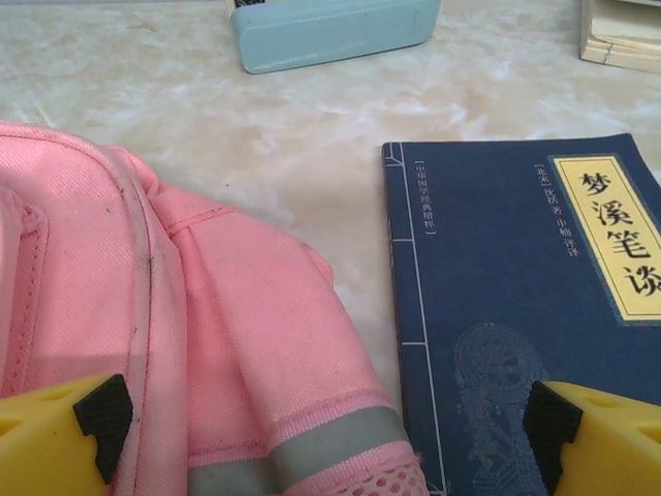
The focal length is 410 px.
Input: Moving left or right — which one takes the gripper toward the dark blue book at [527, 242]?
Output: Right.
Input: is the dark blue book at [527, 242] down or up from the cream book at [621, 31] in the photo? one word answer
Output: Down.
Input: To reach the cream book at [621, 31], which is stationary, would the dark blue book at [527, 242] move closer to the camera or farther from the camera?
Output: Farther.
